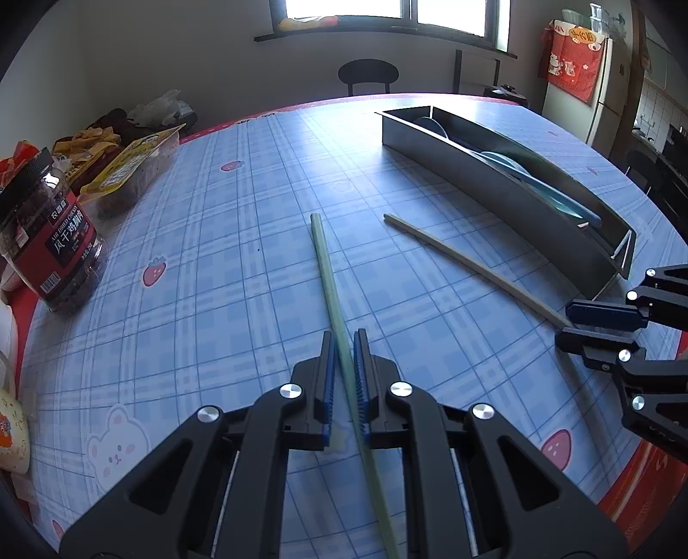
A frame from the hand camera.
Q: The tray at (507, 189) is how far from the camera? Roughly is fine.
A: About 17 centimeters from the camera.
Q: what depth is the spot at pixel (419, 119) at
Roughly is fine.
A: Its depth is about 27 centimeters.
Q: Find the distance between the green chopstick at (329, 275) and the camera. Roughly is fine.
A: The depth is 16 centimeters.
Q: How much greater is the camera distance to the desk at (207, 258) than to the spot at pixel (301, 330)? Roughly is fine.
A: 4 centimeters more distance.
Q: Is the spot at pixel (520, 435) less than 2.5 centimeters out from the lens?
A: No.
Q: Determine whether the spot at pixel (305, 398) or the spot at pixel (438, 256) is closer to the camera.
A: The spot at pixel (305, 398), by the look of it.
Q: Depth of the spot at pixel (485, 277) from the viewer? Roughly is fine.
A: I'd estimate 15 centimeters.
